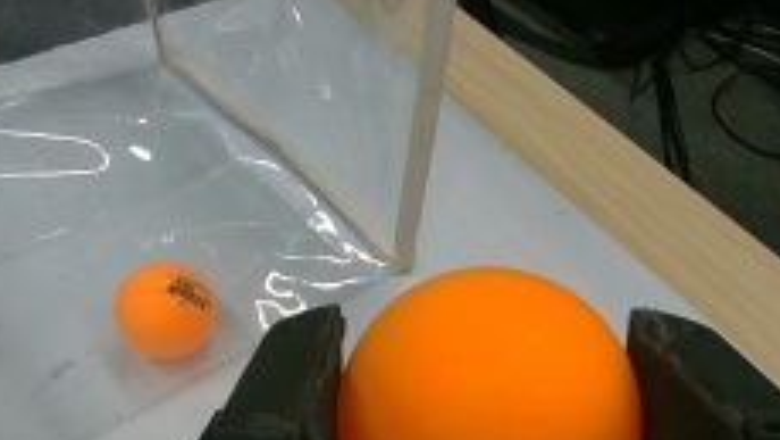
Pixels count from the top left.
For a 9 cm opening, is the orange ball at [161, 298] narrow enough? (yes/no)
Yes
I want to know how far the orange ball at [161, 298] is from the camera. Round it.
Roughly 29 cm from the viewpoint.
